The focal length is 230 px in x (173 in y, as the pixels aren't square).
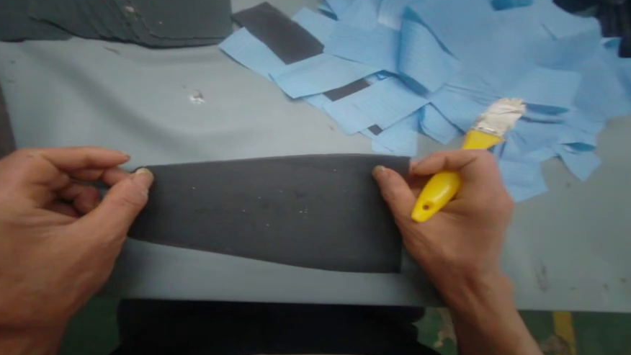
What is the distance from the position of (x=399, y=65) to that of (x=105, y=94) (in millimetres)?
273

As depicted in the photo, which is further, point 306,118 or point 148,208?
point 306,118

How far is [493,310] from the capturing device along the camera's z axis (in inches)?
6.53

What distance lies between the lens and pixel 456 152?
0.542ft

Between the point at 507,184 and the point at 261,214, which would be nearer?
the point at 261,214

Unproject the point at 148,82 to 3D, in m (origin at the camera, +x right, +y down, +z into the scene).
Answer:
(-0.147, -0.111, 0.187)

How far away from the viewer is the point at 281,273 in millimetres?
185

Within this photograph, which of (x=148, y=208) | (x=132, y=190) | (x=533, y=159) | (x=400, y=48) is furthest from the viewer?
(x=533, y=159)

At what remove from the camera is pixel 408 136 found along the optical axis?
9.24 inches

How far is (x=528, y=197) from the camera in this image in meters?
0.26

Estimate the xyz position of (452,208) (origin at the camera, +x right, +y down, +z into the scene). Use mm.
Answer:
(96, 29, 169)

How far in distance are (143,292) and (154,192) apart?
0.10 meters

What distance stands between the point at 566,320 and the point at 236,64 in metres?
2.04

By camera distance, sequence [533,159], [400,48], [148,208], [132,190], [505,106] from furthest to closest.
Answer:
[533,159] > [400,48] > [505,106] > [148,208] > [132,190]

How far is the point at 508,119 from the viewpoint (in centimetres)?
19.3

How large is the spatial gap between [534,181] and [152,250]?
14.70 inches

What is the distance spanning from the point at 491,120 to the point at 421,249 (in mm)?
148

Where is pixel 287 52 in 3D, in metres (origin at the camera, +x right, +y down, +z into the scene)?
(-0.028, -0.164, 0.217)

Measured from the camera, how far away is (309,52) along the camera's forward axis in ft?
0.72

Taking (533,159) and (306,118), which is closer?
(306,118)

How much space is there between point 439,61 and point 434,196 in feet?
0.60

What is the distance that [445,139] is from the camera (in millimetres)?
242

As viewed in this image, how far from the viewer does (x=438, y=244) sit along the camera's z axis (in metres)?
0.17
